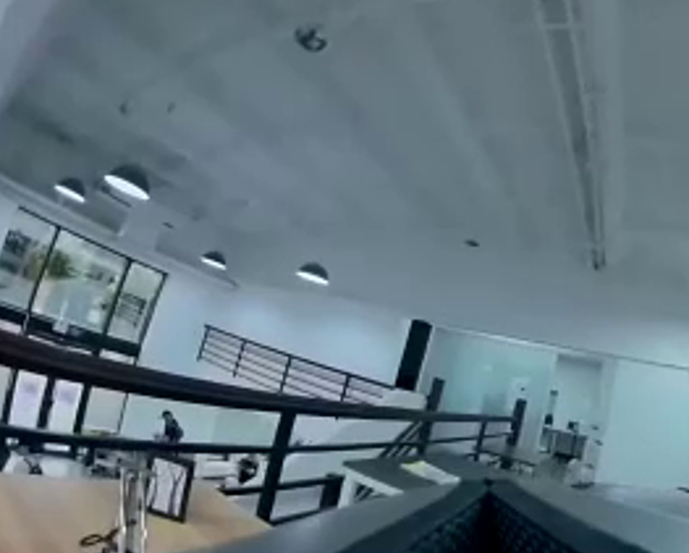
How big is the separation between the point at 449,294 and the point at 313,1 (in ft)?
14.072

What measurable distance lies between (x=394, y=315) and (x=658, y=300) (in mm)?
3993

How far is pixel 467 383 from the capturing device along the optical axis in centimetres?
545.1

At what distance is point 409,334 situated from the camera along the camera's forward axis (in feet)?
20.136

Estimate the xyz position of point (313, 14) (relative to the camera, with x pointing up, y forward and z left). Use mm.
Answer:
(2050, 2936, 355)

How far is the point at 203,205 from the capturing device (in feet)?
24.863

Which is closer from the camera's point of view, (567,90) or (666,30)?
(666,30)

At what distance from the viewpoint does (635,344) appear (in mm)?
4095

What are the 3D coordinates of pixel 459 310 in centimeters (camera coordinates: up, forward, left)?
(-50.7, 568.6, -167.6)

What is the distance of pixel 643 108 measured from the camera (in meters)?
2.196

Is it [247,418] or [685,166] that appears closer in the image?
[685,166]

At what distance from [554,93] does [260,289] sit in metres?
6.326

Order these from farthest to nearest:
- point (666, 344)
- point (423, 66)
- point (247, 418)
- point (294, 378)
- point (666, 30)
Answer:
point (247, 418)
point (294, 378)
point (666, 344)
point (423, 66)
point (666, 30)

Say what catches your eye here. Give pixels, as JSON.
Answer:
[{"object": "lamp", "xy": [116, 533]}]

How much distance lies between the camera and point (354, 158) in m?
4.914

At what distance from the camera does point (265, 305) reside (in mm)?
7683

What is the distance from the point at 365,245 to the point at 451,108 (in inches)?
147.47

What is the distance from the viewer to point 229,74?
13.417ft
